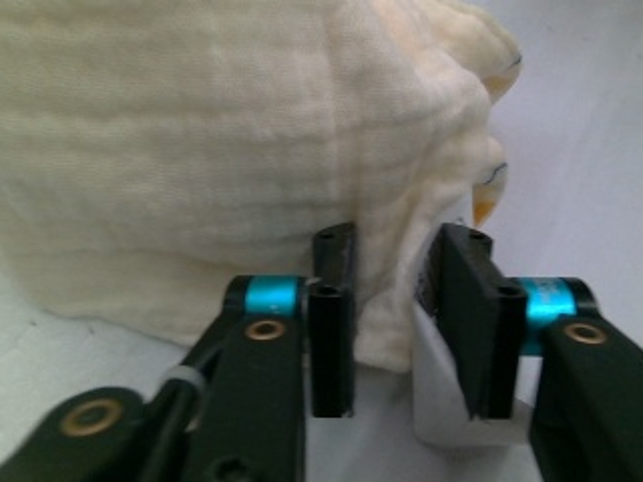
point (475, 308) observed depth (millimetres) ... 74
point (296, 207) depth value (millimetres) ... 85
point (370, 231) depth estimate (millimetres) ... 89
